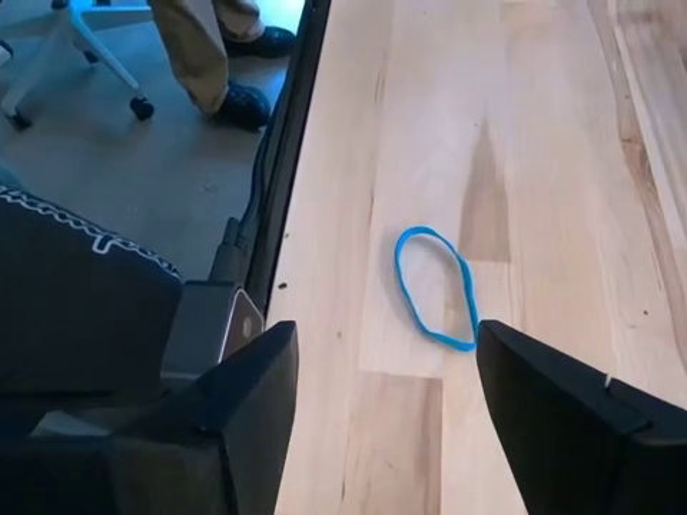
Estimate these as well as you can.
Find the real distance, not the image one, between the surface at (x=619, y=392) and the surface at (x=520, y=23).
37.9 cm
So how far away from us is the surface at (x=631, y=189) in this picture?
28.6 cm
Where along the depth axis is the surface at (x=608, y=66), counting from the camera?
34.0 cm
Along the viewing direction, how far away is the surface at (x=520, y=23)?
36.7 cm
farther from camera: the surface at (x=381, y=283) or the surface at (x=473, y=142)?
The surface at (x=473, y=142)
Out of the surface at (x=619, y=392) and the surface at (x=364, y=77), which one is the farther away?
The surface at (x=364, y=77)
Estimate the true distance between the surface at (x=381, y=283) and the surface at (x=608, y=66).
25.1 cm
